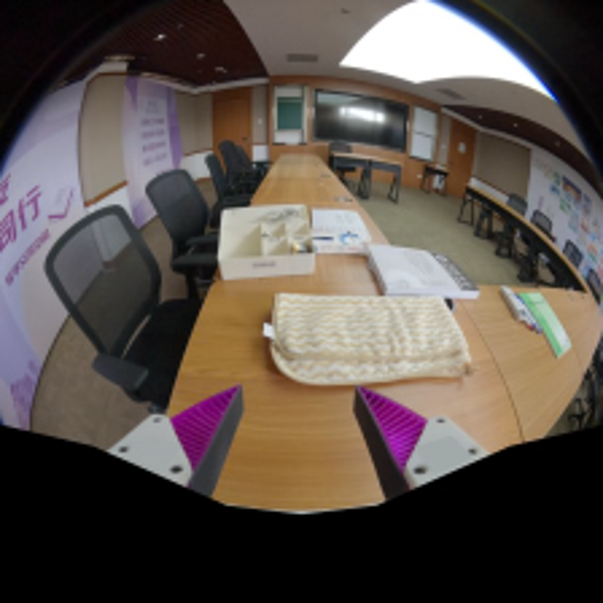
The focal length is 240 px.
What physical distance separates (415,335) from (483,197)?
153.63 inches

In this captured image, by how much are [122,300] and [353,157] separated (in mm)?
3721

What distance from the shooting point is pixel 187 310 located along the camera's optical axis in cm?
89.6

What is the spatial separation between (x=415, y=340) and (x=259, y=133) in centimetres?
557.3

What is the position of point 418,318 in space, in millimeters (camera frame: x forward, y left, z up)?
(398, -216, -34)

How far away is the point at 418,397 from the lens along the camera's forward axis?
0.306 meters

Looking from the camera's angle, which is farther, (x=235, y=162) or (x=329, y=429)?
(x=235, y=162)

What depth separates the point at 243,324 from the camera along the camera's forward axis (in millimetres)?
413

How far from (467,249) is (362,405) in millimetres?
3338

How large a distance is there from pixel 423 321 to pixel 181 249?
1.157 meters

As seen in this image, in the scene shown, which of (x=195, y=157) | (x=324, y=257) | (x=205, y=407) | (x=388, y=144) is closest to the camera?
(x=205, y=407)

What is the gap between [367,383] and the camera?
326 mm

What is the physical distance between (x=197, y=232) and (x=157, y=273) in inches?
18.86

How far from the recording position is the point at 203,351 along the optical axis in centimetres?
36.2

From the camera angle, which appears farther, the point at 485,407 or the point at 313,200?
the point at 313,200

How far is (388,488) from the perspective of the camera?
0.068 meters

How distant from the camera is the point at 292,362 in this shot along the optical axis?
337 millimetres

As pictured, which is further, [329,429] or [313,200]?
[313,200]

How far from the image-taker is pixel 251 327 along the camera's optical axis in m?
0.410

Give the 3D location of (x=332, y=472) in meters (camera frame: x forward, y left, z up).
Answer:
(0.225, -0.037, -0.206)

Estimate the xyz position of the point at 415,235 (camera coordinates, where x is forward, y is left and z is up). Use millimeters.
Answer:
(2635, -1430, 817)

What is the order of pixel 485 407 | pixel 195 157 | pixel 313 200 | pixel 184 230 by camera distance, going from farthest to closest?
1. pixel 195 157
2. pixel 184 230
3. pixel 313 200
4. pixel 485 407

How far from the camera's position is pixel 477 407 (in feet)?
0.900
